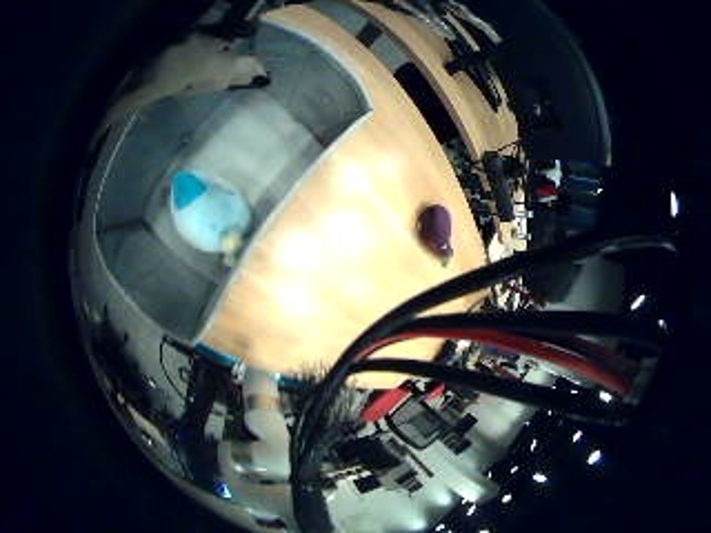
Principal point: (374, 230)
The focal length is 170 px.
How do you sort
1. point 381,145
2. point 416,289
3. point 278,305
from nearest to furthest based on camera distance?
point 278,305, point 381,145, point 416,289

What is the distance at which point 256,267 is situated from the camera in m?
0.26

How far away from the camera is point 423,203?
0.42 metres

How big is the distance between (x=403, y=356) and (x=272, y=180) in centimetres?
67.2

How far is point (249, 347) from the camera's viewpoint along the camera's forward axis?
0.28 m

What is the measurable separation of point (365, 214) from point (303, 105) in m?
0.23

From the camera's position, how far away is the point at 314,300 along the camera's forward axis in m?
0.33

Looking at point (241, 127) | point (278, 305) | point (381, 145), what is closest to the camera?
point (241, 127)

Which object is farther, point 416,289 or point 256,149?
point 416,289

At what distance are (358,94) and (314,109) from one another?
0.09 meters

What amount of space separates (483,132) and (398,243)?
479 millimetres

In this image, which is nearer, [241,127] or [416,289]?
[241,127]

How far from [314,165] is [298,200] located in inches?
6.41

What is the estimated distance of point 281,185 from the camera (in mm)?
243

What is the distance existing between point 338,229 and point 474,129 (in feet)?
1.64

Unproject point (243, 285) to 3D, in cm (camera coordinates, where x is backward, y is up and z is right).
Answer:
(-25.5, -7.8, -23.6)

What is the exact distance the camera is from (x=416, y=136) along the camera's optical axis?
367mm

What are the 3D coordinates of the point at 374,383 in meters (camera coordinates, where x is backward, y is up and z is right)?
(-0.505, -0.522, 0.013)

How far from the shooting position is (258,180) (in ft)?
0.74

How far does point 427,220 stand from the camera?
1.277 feet

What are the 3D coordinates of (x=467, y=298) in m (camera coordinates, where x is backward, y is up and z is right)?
(-0.779, -0.292, 0.512)

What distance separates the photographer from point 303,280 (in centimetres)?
31.3
